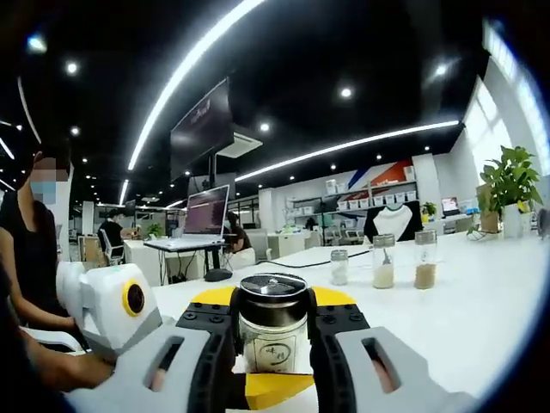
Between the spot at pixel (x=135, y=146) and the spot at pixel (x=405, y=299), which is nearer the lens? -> The spot at pixel (x=405, y=299).
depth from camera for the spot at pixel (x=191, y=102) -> Approximately 235.5 centimetres.
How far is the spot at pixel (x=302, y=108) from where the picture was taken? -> Approximately 287.3 centimetres.
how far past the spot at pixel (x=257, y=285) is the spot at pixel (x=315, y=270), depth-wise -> Approximately 48.8 centimetres.
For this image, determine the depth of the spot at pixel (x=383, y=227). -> Approximately 109.8 centimetres.
